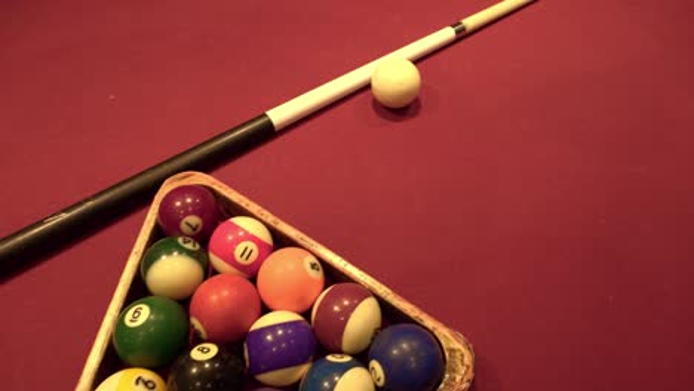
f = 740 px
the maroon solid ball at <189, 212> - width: 54 mm
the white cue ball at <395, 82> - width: 55 mm
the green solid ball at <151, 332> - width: 54 mm
